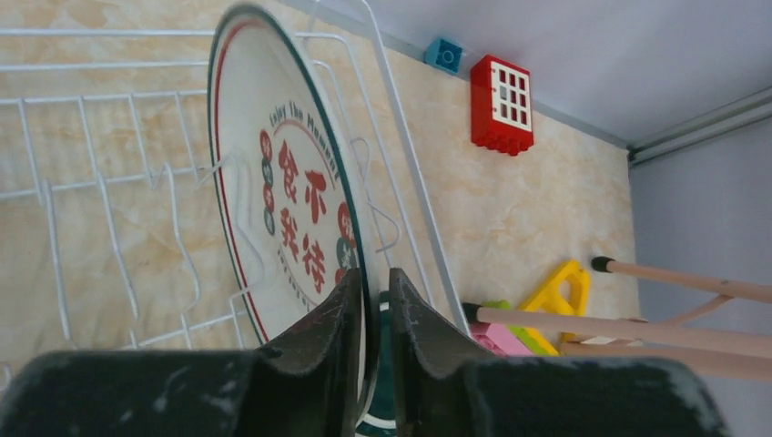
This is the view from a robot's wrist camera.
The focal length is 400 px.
Along the line the hand is pointing, how far ahead of the fingertips does the plate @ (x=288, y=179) lie?
Answer:
Looks like 6.2 centimeters.
Relative to where the hand is now, is the plate left or right?
Answer:
Hmm, left.
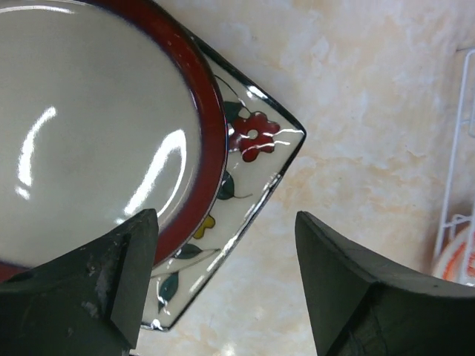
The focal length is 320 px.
Along the line the hand is pointing, how far ahead of the fingertips does the square leaf-patterned plate @ (x=266, y=131) lie?
Answer:
Looks like 10.6 centimeters.
Relative to where the hand is now, is the square leaf-patterned plate @ (x=266, y=131) left or right?
Answer:
Hmm, right.
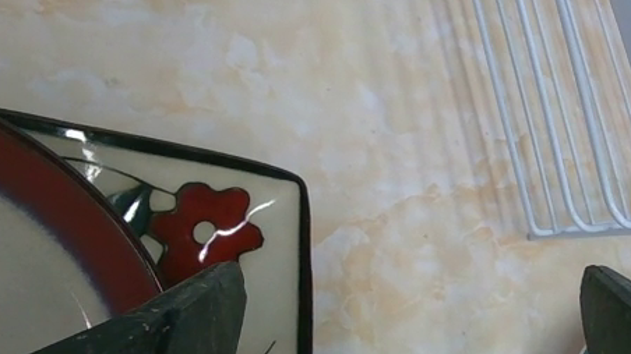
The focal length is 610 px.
Along the line the hand is pointing, how far ahead of the fingertips does the square leaf-patterned plate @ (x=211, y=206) lie?
Answer:
Looks like 6.2 centimeters.
Relative to where the hand is now, is the square leaf-patterned plate left or right?
Answer:
Hmm, left.
